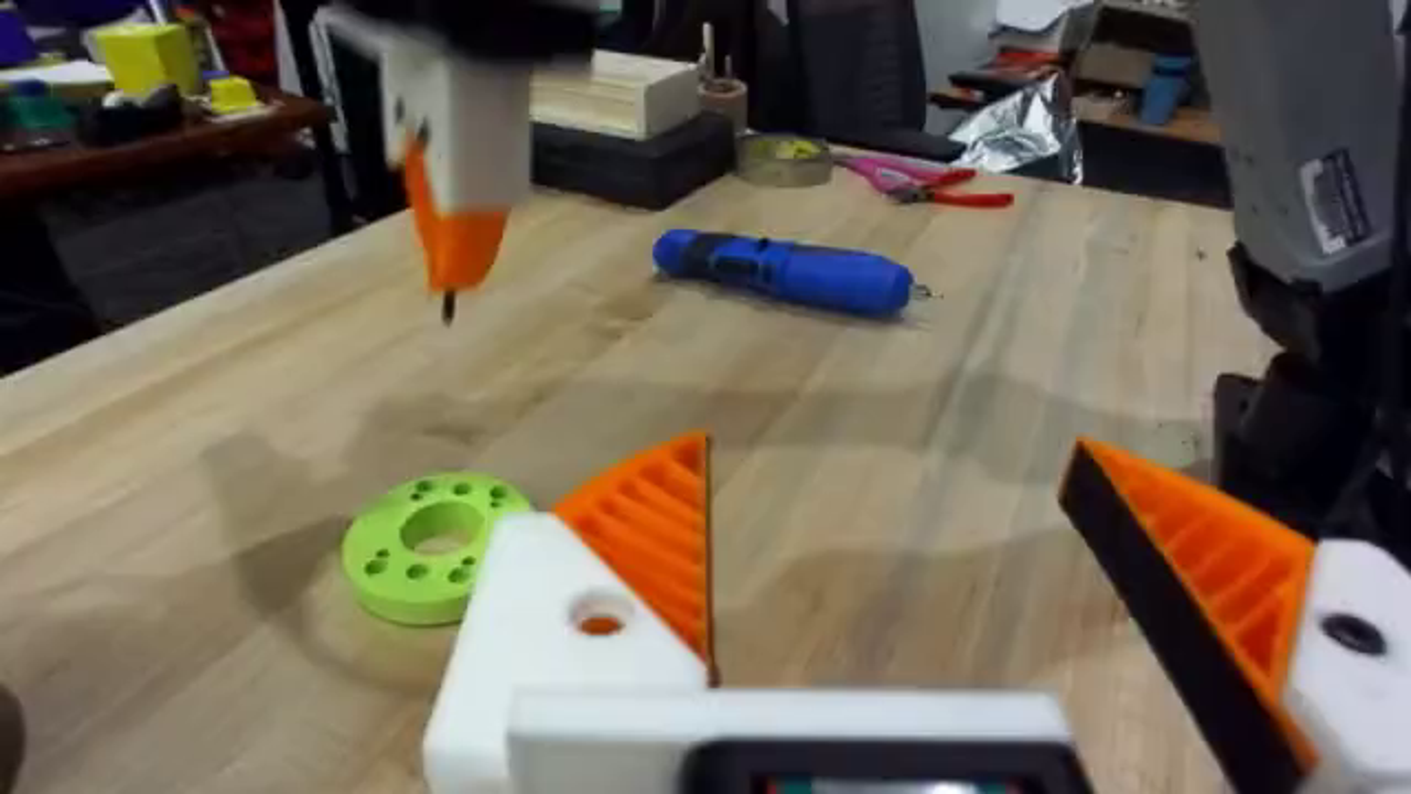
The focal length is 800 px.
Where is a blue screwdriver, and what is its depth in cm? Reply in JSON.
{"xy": [841, 279], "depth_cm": 59.4}
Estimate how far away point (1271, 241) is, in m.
0.36
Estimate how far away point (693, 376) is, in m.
0.54
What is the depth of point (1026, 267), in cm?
70.1
